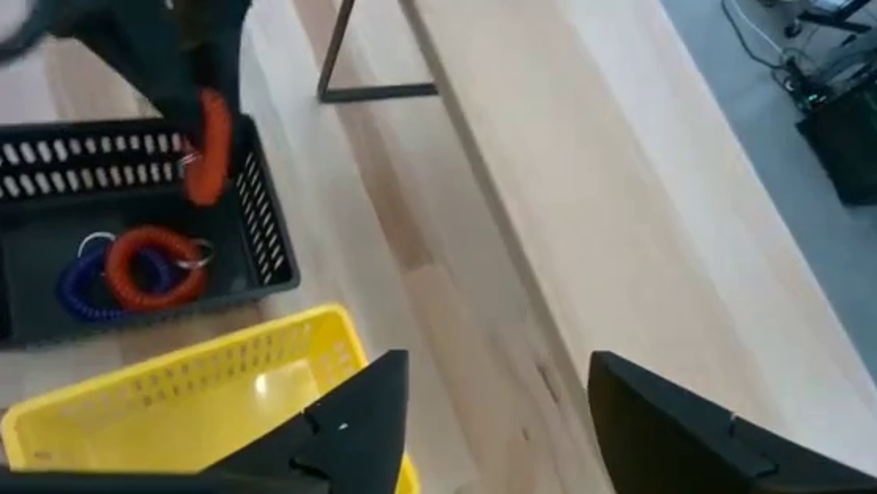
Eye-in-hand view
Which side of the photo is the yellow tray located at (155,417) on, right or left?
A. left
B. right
A
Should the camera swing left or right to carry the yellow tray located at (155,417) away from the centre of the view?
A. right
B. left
A
